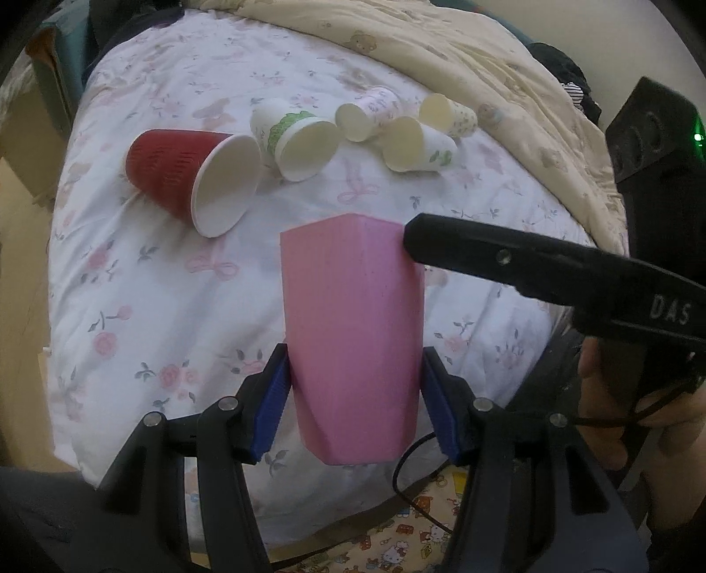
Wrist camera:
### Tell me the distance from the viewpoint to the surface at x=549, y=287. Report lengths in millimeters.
60 millimeters

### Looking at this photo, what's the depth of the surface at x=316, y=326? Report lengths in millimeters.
97 millimeters

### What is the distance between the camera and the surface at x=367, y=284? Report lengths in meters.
0.091 meters

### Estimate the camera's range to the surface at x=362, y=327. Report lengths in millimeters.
91 millimeters

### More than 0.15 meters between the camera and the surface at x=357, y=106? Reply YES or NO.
YES

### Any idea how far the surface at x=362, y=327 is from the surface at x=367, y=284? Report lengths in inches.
0.6 inches

